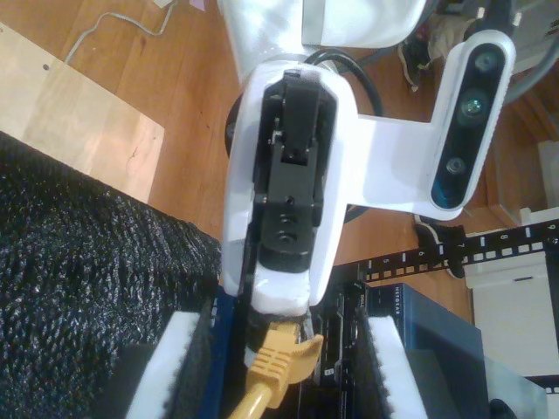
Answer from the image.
Input: Tell me if pixel (94, 309) is beyond 0.4 m from the camera.
[A] Yes [B] No
Output: A
Input: How far off is pixel (120, 87) from whoever took this picture?
[A] 1.8 m [B] 1.3 m
Output: A
Input: What's the camera depth reading for pixel (525, 129)?
[A] 7.5 m [B] 4.4 m
Output: B
Input: Kindly provide the distance between pixel (525, 129) and pixel (120, 87).
[A] 3.6 m [B] 5.6 m
Output: A
